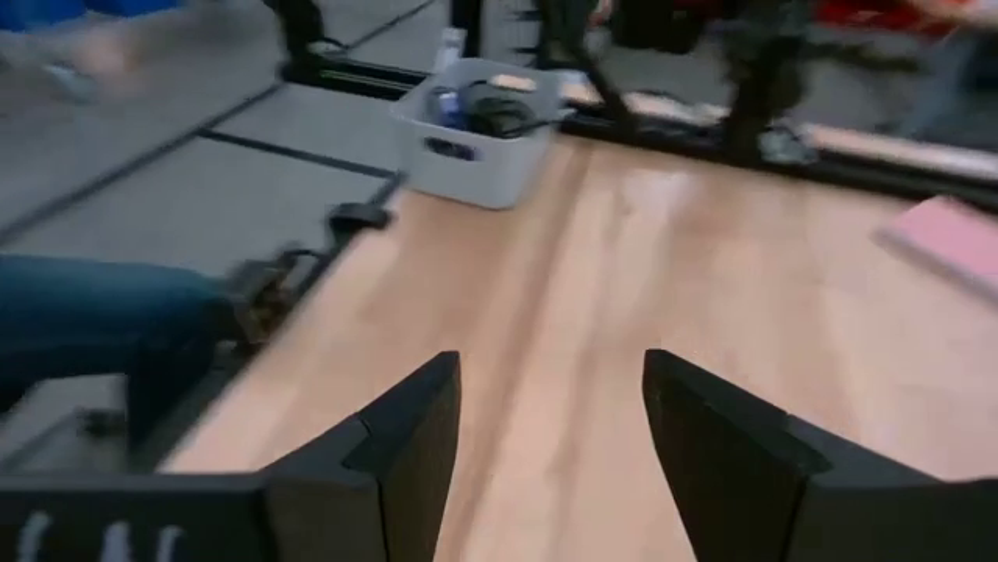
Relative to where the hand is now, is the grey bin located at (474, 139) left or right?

left

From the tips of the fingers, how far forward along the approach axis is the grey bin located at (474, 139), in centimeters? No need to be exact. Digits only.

38

